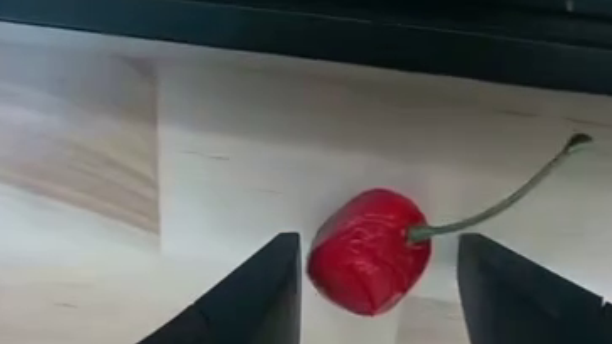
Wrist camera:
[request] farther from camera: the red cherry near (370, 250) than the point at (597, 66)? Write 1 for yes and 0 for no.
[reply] 1
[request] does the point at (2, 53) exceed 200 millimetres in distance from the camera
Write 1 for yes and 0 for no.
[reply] 0
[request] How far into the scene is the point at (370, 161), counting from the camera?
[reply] 11 centimetres
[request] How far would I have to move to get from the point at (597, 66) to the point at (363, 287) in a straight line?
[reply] 5 centimetres
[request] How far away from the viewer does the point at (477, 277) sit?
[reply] 10 centimetres
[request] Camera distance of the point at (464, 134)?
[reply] 10 centimetres
